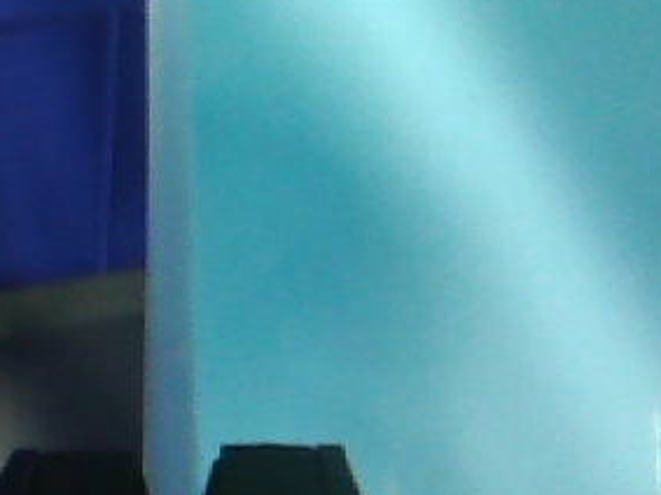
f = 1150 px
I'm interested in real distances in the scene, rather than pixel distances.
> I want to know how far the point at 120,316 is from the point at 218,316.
28.6 centimeters
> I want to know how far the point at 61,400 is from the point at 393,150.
29.5 centimeters
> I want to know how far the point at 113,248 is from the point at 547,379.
32.5 centimeters
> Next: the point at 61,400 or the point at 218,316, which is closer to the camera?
The point at 218,316
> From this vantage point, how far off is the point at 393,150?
22.9 centimeters
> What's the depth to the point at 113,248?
51.4 centimeters
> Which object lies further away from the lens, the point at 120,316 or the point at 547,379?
The point at 120,316
